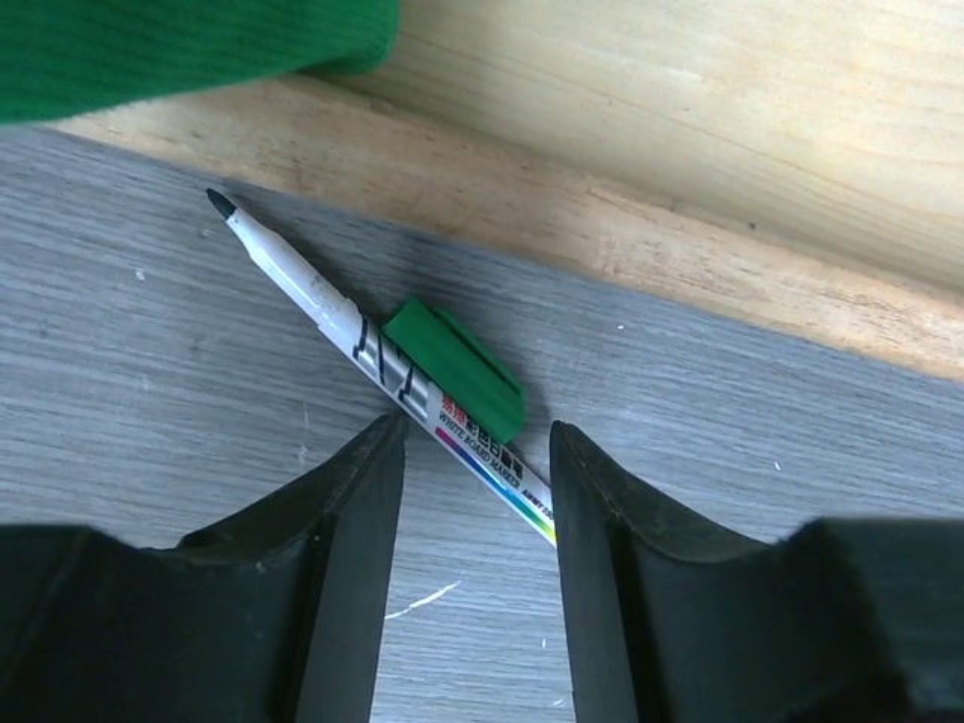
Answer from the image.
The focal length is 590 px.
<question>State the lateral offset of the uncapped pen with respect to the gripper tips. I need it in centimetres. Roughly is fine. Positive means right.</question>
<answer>-4</answer>
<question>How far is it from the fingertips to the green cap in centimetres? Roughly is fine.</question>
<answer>2</answer>
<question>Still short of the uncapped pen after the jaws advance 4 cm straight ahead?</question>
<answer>no</answer>
